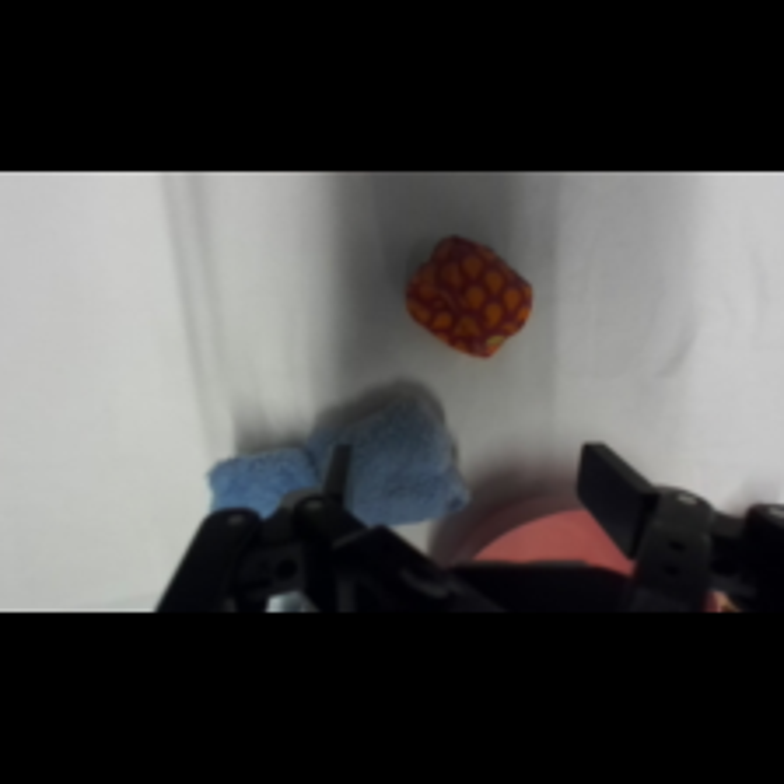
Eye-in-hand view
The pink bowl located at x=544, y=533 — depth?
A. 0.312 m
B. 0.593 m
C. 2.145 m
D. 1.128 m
A
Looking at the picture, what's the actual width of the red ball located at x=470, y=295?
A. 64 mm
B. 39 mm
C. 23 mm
A
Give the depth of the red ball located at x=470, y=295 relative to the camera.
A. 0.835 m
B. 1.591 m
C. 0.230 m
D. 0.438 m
C
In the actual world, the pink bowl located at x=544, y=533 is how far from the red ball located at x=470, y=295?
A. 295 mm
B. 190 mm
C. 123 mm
B
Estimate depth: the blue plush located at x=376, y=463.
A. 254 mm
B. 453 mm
A
